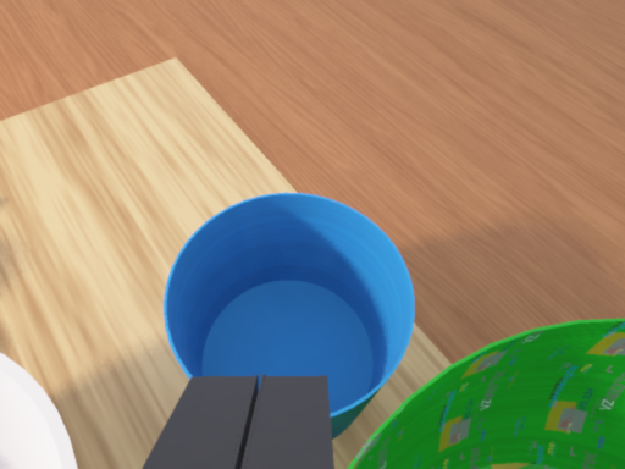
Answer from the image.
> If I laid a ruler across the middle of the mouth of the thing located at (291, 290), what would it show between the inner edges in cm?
9 centimetres
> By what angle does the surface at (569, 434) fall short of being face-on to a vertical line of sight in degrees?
62°
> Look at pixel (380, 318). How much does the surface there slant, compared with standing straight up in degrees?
1°
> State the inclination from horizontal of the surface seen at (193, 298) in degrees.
89°
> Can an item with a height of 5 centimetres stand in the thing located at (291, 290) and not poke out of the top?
yes
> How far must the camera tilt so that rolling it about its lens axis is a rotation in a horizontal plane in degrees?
33°
